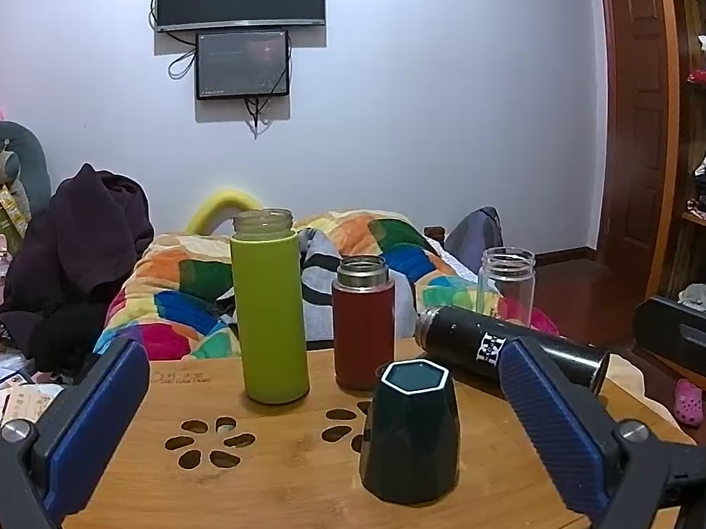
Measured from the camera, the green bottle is 35.2 centimeters away.
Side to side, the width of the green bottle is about 5.9 centimeters.
